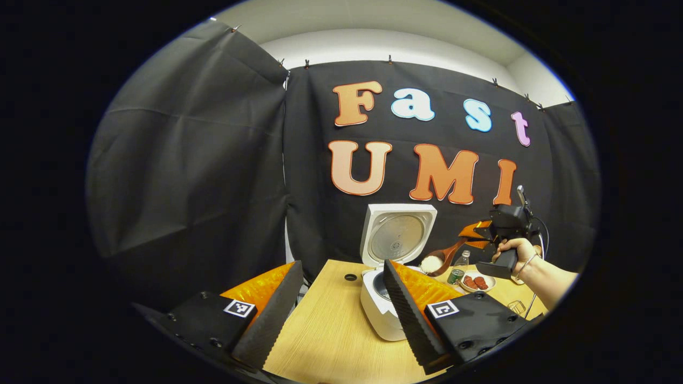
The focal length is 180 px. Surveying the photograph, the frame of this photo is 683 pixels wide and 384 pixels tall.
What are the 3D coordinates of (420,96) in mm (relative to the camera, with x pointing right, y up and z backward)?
(433, 599, -740)

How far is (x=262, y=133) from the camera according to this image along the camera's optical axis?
30.98 inches

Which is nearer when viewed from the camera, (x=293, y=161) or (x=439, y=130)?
(x=439, y=130)

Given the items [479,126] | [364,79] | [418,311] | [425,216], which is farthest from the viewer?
[364,79]

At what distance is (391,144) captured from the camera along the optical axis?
81.3 cm

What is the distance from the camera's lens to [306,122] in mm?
966

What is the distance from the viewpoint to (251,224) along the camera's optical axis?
738 mm

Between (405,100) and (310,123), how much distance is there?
22.80 inches

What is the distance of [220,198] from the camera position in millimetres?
556

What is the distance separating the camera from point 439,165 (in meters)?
0.740

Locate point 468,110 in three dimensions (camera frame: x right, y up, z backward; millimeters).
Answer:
(713, 524, -669)

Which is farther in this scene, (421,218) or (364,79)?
(364,79)

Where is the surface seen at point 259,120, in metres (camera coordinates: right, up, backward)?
(-0.423, 0.424, -0.752)

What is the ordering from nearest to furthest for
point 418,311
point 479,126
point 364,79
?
point 418,311
point 479,126
point 364,79

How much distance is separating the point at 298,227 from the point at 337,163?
52.5cm

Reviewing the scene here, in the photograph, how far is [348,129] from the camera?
89.1 centimetres

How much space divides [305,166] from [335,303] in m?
0.832

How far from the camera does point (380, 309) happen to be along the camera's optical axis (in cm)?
33.6

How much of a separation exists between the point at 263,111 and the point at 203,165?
0.494 meters

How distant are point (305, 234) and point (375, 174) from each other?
2.025 feet

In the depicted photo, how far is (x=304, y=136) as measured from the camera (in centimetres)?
97.8

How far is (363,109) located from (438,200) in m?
0.684

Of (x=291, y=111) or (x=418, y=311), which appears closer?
(x=418, y=311)
